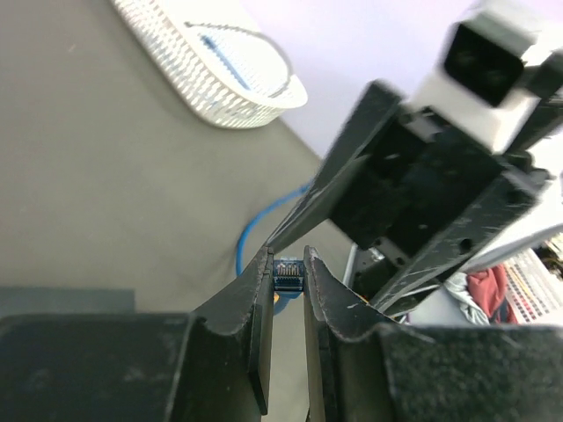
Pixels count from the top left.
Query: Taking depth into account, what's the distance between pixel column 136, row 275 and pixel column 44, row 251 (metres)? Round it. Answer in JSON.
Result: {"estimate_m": 0.07}
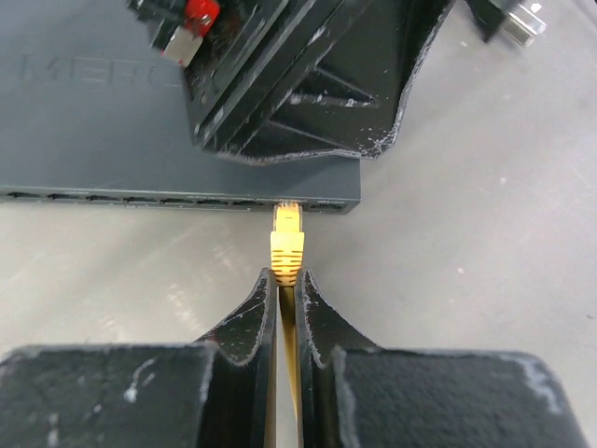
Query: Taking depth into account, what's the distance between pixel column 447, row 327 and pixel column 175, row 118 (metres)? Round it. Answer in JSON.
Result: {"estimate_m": 0.15}
